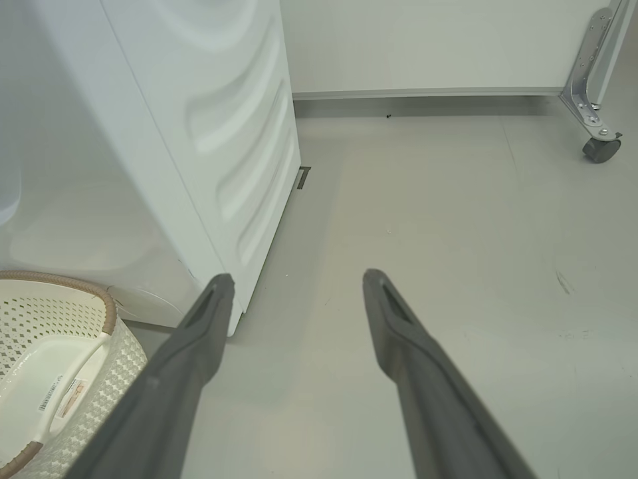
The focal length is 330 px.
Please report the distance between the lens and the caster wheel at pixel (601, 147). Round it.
69 centimeters
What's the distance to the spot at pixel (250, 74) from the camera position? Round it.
43 centimeters
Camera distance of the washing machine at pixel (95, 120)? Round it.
21 centimeters
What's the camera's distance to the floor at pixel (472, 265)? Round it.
55 centimeters
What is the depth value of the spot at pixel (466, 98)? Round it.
94 centimeters
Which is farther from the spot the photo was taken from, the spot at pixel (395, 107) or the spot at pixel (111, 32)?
the spot at pixel (395, 107)
